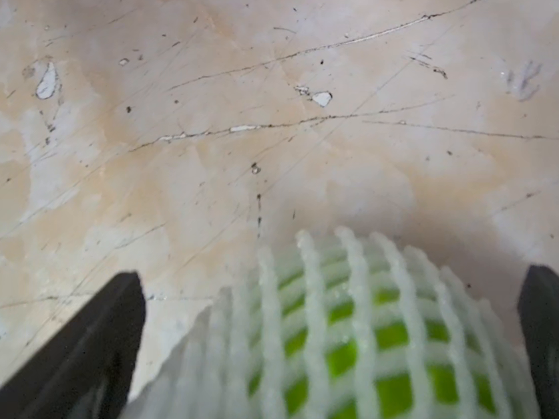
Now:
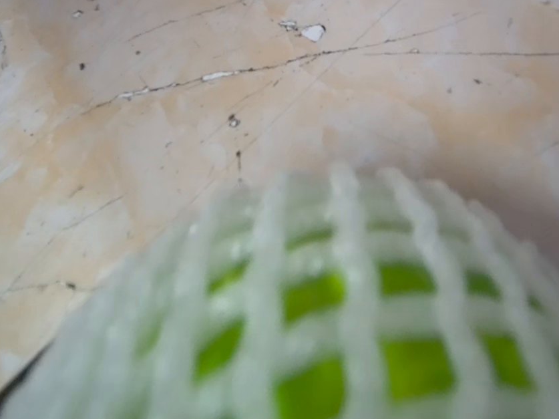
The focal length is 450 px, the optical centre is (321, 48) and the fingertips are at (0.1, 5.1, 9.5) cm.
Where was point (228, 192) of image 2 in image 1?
[250, 228]
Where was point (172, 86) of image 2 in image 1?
[205, 134]
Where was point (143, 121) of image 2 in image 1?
[180, 162]
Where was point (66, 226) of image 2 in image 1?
[118, 245]
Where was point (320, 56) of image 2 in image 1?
[327, 119]
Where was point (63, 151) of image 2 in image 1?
[113, 182]
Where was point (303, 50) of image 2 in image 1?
[313, 113]
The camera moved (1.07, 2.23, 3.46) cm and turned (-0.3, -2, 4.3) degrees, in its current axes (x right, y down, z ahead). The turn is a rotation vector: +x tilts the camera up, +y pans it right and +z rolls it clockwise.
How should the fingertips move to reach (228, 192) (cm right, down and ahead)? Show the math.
In image 1: (250, 228)
Lens distortion: small
Corrected for the turn = (250, 228) rotated by (0.3, 2, -4.3) degrees = (280, 229)
Shift in x = 280 - 228 = 52 px
Pixels from centre = 280 - 321 = -41 px
Depth = (focal length * move right - pixels from centre * move ahead) / shift = (450 * 1.07 - (-41) * 3.46) / 52 = (481.5 - (-141.86)) / 52 = 623.36 / 52 = 12.0 cm
Right of the camera ≈ -2.5 cm
Down from the camera ≈ 3.6 cm
Offset = (right, down, depth) - fingertips = (-2.5, 3.6, 12.0) - (0.1, 5.1, 9.5) = (-2.6, -1.5, 2.5) cm
Between the fingers? no
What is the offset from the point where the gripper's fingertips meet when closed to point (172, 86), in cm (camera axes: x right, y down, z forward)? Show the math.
In image 1: (205, 134)
Lens distortion: small
Corrected for the turn = (205, 134) rotated by (0.3, 2, -4.3) degrees = (228, 139)
Shift in x = 228 - 172 = 56 px
Pixels from centre = 228 - 321 = -93 px
Depth = (focal length * move right - pixels from centre * move ahead) / shift = (450 * 1.07 - (-93) * 3.46) / 56 = (481.5 - (-321.78)) / 56 = 803.28 / 56 = 14.3 cm
Right of the camera = (x - centre x) * depth / focal length = (172 - 321) * 14.3 / 450 = -4.7 cm
Down from the camera = (y - centre y) * depth / focal length = (86 - 48) * 14.3 / 450 = 1.2 cm
Offset = (right, down, depth) - fingertips = (-4.7, 1.2, 14.3) - (0.1, 5.1, 9.5) = (-4.8, -3.9, 4.8) cm
Between the fingers? no
